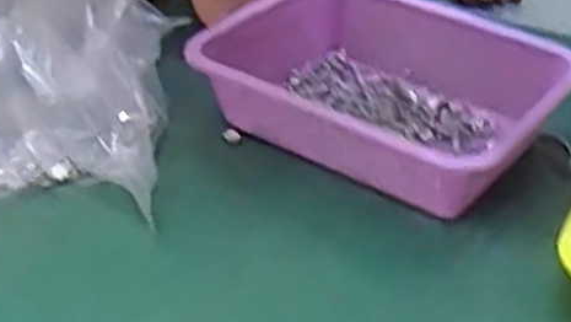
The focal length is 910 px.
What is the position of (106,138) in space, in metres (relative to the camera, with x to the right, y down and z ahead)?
(-0.132, -0.017, 0.700)

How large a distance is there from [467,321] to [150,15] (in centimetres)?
48.0

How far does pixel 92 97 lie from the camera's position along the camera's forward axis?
692 millimetres

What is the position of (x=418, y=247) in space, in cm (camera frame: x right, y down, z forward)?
(10.5, 6.9, 71.4)

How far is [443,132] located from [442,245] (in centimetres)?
14.9

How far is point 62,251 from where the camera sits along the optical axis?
0.703 meters

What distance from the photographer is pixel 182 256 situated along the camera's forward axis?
0.713 m

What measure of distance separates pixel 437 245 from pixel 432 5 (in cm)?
29.7

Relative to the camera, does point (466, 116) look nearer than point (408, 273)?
No

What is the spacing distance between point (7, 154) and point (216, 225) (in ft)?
0.591

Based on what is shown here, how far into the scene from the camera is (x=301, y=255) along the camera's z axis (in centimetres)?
72.2

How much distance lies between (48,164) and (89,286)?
138 mm

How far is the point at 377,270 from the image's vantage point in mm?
706

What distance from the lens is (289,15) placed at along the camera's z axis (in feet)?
2.892

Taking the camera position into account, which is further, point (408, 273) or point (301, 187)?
point (301, 187)

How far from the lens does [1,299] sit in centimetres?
66.5

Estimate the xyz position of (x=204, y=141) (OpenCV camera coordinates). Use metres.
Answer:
(-0.071, -0.017, 0.833)

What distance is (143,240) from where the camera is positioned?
71.4cm

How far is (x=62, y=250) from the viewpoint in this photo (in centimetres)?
70.5

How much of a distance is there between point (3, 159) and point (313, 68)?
0.961ft
